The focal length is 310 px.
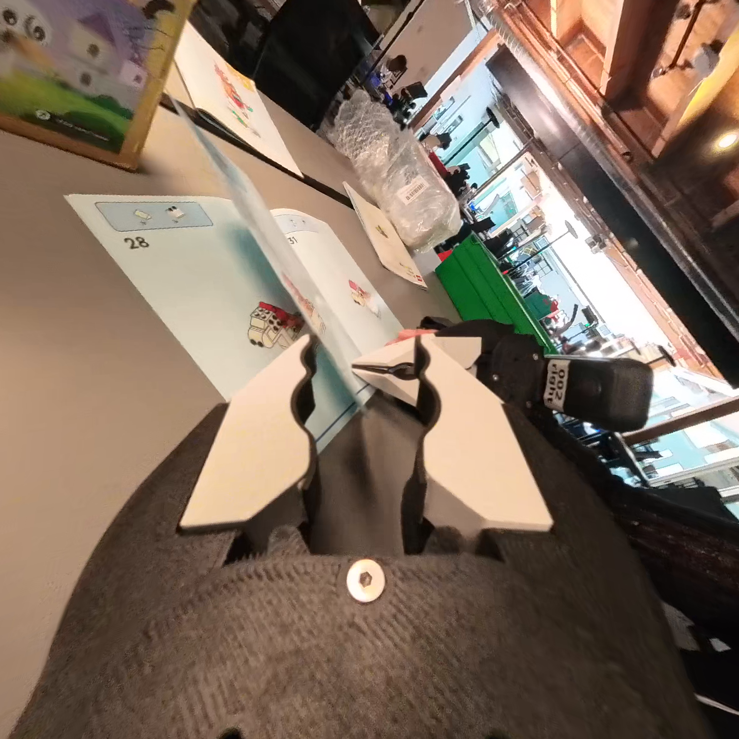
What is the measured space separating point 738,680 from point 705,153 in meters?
6.38

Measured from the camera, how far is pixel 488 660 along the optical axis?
0.138 feet

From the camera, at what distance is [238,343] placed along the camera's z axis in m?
0.17

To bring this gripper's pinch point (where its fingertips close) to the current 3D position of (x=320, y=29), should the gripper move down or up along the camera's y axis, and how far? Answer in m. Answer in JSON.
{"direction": "up", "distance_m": 1.617}

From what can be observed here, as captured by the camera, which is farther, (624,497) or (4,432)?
(624,497)

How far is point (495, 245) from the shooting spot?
459.0 centimetres

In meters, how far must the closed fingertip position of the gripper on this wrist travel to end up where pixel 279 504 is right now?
0.10

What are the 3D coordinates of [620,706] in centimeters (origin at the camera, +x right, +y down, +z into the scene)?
(3.1, 4.2, 3.9)

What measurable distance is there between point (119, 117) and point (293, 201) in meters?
0.18

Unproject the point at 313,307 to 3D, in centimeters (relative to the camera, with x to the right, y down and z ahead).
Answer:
(-4.1, -4.5, 22.3)

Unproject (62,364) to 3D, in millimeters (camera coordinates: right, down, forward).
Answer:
(-109, -2, 110)

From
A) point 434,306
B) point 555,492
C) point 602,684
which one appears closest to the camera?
point 602,684

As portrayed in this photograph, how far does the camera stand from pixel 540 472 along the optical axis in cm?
7.3

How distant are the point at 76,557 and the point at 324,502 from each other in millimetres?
96

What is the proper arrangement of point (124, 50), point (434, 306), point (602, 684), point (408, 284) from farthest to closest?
point (434, 306) > point (408, 284) > point (124, 50) > point (602, 684)

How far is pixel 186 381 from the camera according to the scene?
140mm

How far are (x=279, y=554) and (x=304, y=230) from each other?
11.90 inches

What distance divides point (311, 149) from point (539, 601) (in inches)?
21.94

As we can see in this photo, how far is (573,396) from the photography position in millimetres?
218

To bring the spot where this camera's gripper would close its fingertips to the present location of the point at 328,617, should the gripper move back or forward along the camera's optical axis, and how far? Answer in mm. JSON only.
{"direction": "back", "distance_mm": 106}

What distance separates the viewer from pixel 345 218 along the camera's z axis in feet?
1.35

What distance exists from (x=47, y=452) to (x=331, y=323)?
0.567 ft

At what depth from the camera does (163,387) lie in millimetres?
132

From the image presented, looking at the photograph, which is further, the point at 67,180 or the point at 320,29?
the point at 320,29

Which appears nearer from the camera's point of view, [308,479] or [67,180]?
[308,479]

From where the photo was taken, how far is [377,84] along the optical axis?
4.44 meters

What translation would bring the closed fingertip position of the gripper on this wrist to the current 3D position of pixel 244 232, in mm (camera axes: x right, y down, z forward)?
(-92, -86, 77)
